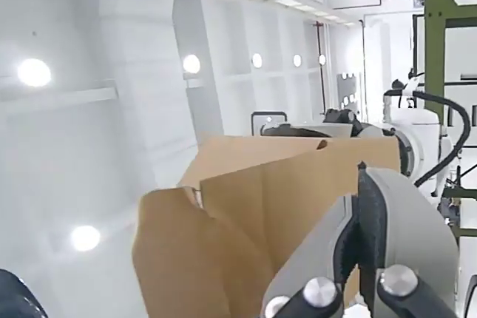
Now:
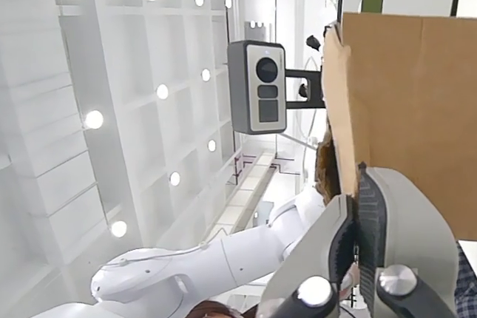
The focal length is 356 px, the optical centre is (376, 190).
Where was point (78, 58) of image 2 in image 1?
[202, 121]
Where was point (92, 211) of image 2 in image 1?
hidden
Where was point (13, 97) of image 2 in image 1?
[152, 157]
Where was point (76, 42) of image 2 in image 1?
[200, 108]
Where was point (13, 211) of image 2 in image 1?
hidden
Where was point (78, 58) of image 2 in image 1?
[202, 120]
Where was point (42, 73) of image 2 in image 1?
[174, 136]
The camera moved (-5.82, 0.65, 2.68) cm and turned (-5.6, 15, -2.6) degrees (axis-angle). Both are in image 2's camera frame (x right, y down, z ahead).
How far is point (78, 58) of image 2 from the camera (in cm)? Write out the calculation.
Same point in image 1: (202, 120)
Lens distortion: too large to triangulate
Depth by eye ≈ 406.7 cm
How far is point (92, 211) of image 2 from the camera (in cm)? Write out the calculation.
Same point in image 1: hidden, so can't triangulate
Depth by eye ≈ 428.7 cm
